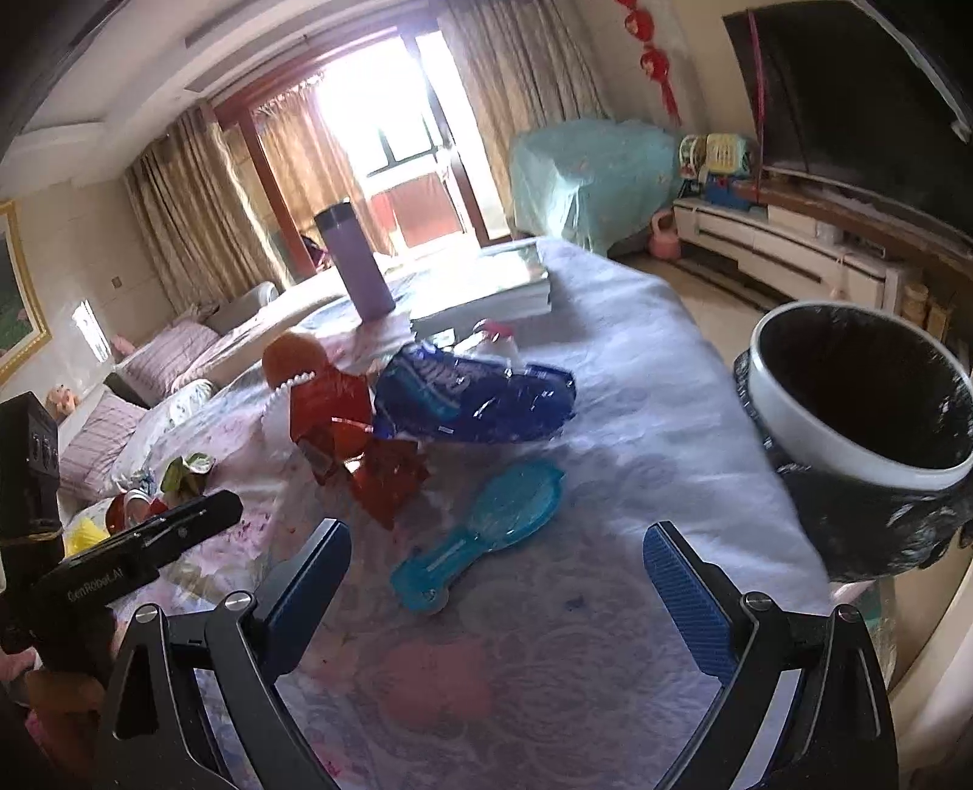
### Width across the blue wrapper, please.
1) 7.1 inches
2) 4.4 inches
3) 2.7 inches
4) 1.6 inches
4)

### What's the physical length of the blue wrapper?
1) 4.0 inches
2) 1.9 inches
1)

